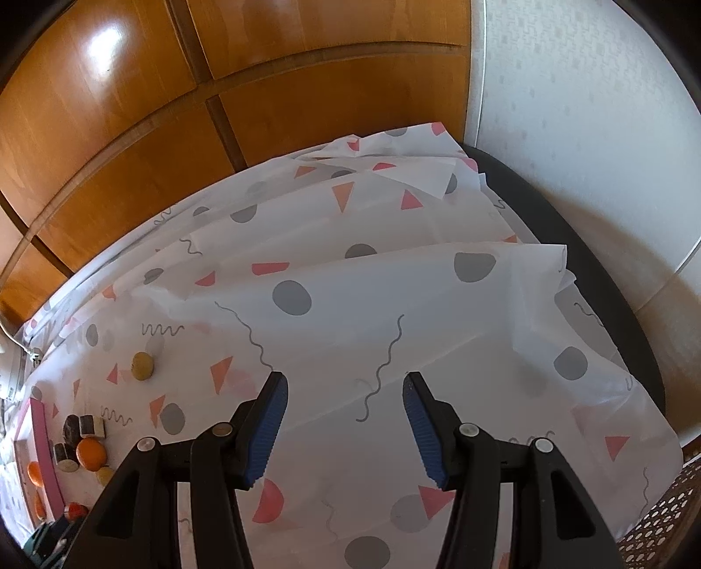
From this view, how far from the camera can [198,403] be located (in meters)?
0.195

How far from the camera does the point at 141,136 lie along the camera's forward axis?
0.705ft

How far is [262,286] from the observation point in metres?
0.203

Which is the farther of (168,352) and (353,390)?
(168,352)

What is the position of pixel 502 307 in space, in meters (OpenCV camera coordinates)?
(0.113, 0.002, 0.170)

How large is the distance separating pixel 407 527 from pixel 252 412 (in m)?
0.141

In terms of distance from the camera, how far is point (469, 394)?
171 millimetres

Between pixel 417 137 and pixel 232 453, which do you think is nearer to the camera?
pixel 232 453

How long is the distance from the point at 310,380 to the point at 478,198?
266 mm

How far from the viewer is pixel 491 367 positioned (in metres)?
0.177

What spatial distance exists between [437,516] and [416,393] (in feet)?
0.386

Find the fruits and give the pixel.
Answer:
[91, 452]

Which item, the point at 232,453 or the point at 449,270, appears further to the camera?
the point at 449,270

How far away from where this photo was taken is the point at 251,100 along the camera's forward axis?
0.247 metres

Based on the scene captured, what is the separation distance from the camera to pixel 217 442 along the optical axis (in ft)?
0.220

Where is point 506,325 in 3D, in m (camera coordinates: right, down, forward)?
(0.120, 0.015, 0.174)

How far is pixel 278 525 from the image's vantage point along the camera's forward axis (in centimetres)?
14.0

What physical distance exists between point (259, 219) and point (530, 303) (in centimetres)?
25.1
